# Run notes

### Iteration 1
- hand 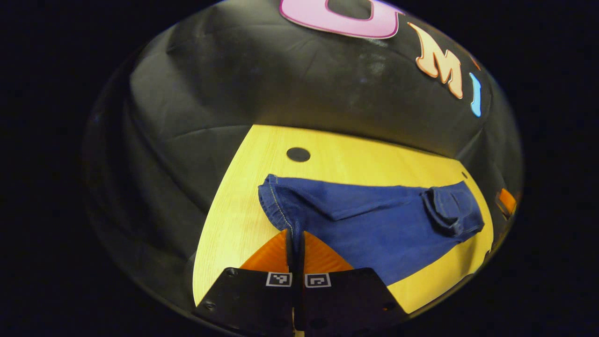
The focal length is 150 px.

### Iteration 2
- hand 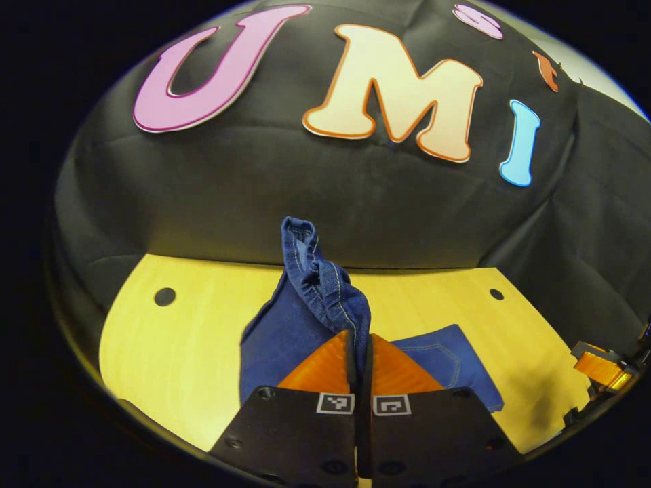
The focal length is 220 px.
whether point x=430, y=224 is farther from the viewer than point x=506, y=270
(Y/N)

N

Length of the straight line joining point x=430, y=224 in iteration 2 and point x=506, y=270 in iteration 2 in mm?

My estimate is 440 millimetres.

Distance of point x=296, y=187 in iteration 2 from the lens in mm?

I'd say 382 millimetres.

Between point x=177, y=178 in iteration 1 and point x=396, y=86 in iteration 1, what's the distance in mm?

Straight line: 858 millimetres.

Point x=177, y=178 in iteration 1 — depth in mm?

Estimated at 482 millimetres.

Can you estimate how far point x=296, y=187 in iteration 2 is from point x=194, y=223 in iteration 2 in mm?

I'd say 264 millimetres.

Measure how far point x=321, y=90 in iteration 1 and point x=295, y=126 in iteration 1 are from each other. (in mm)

Roughly 145 millimetres in a straight line.

